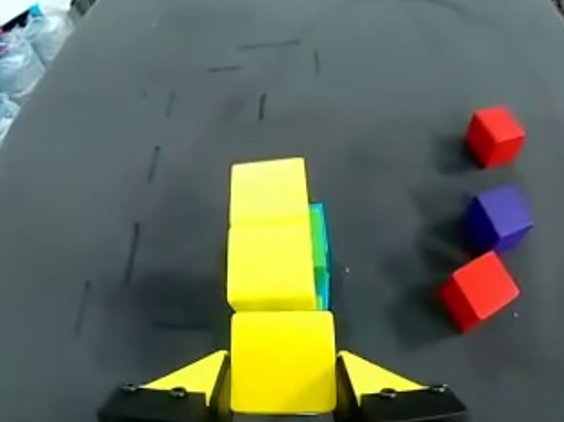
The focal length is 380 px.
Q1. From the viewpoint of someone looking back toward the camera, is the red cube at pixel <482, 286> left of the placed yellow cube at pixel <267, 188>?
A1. yes

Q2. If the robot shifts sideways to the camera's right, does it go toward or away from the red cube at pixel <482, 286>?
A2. toward

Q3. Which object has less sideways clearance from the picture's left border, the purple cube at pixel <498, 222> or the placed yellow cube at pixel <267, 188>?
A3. the placed yellow cube

